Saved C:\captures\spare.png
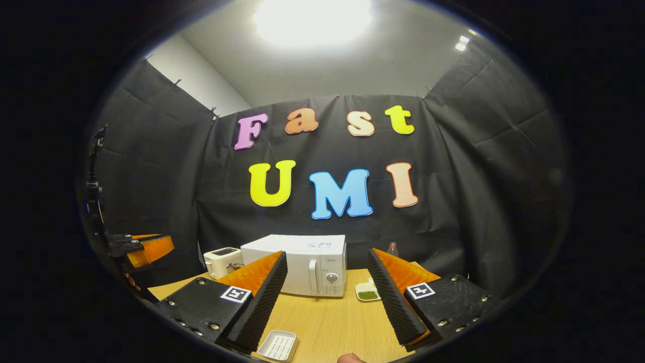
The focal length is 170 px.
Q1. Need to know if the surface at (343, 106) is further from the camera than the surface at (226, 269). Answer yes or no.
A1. Yes

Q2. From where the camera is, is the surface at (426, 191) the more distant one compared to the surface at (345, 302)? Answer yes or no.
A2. Yes

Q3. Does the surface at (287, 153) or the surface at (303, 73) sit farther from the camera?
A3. It would be the surface at (303, 73).

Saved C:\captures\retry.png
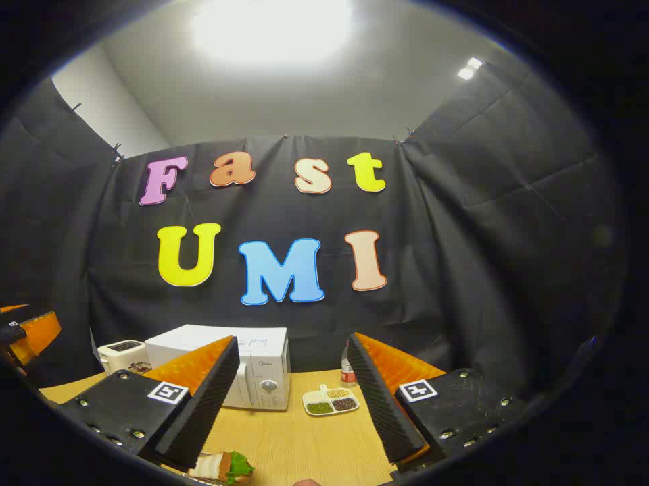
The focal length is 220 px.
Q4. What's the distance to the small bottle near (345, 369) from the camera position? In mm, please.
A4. I'd estimate 618 mm.

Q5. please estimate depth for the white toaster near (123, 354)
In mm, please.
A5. I'd estimate 375 mm.

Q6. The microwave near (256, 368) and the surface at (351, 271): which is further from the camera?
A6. It's the surface at (351, 271).

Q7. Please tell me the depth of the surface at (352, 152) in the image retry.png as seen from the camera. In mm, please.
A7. 1144 mm, roughly.

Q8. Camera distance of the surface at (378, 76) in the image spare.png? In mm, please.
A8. Its depth is about 1808 mm.

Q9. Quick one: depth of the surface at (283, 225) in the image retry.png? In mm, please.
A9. Looks like 939 mm.

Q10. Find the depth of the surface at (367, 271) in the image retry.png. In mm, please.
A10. It's roughly 949 mm from the lens.

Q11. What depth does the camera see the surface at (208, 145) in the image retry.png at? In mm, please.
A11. 979 mm, roughly.

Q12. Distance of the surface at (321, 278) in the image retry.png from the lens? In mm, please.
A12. The camera is 907 mm from the surface at (321, 278) in the image retry.png.

